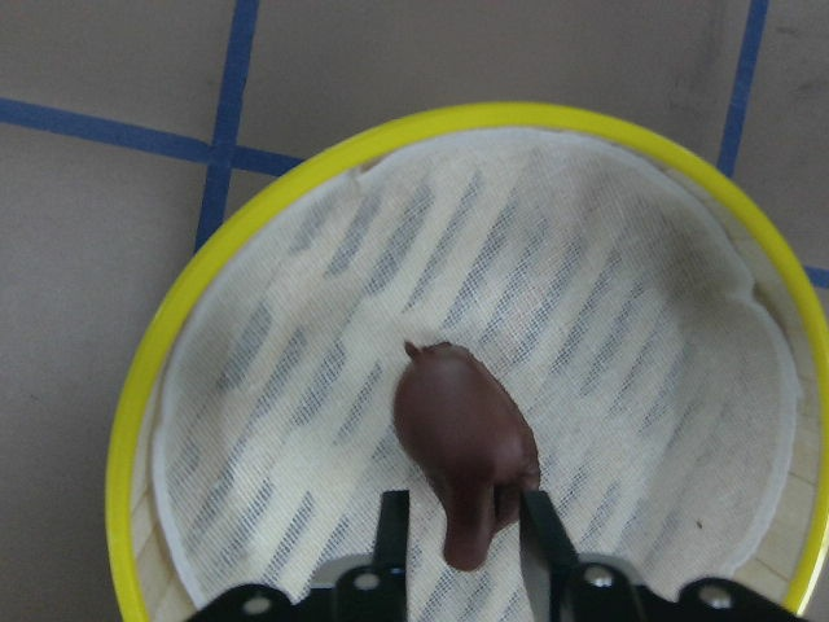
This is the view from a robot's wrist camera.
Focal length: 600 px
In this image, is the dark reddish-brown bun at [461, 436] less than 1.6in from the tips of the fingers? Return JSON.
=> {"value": true}
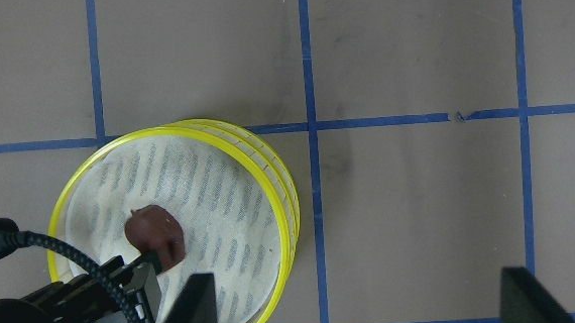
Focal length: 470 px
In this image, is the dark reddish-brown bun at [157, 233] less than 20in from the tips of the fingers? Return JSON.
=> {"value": true}
